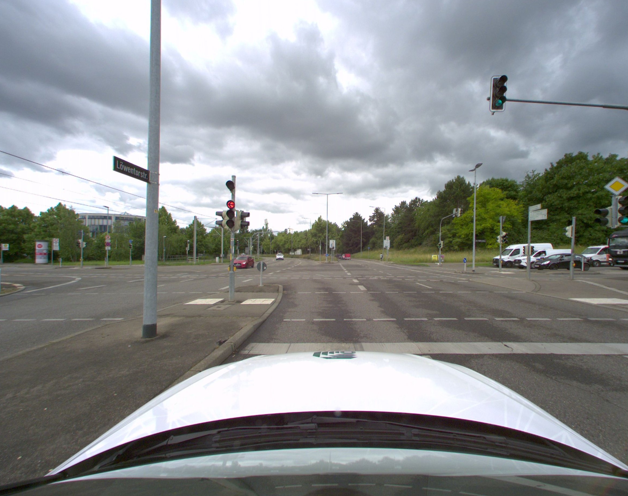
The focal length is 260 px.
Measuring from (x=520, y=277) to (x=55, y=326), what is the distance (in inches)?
805

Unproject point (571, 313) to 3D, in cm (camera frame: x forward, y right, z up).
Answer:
(598, 631, -160)

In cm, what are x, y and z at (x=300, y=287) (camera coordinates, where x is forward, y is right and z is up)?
(1162, -58, -174)

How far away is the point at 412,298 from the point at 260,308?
484 centimetres

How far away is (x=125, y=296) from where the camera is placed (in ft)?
33.5

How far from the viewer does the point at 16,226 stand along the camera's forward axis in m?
57.5

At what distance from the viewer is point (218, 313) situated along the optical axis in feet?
21.8

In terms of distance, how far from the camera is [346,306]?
738cm

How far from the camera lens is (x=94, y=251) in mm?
57562

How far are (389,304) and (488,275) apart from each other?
13.3 meters

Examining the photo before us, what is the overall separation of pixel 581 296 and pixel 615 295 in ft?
4.15

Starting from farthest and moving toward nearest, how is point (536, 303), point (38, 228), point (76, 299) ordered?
point (38, 228) > point (76, 299) > point (536, 303)

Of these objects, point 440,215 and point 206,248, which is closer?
point 440,215

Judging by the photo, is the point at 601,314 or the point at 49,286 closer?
the point at 601,314

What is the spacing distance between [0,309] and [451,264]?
3728cm

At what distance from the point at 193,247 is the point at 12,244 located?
107 feet

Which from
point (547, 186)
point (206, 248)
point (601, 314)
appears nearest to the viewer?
point (601, 314)

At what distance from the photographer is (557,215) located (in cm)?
4118

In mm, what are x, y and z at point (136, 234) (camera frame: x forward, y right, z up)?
(59961, -38425, 2881)

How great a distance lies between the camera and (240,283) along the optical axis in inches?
530

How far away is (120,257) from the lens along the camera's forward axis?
4823 cm

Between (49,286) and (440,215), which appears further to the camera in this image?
(440,215)

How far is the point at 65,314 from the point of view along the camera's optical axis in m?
7.33
